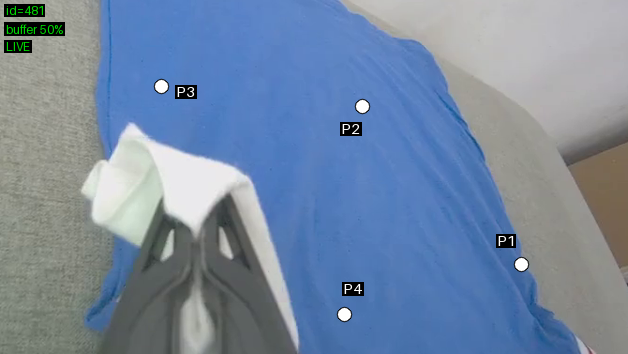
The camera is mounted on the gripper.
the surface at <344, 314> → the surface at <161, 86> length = 138 millimeters
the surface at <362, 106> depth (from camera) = 335 millimeters
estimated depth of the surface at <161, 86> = 207 millimeters
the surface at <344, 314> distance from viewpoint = 234 millimeters
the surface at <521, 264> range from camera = 387 millimeters
